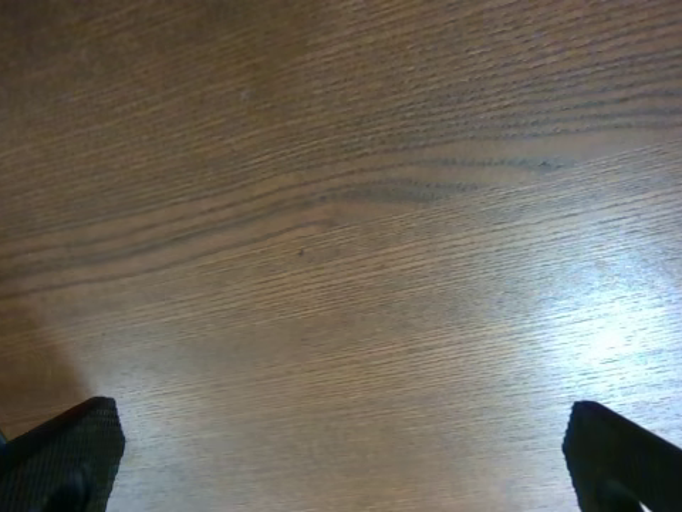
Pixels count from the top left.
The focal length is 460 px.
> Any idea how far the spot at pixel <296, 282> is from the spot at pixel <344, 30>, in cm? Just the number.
10.9
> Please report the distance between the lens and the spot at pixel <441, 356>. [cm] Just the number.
22.8
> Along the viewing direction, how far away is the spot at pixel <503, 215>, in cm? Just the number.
19.7
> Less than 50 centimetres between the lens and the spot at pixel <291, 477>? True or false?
True
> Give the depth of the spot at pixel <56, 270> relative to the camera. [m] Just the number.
0.226
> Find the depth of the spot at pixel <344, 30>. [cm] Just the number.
17.3
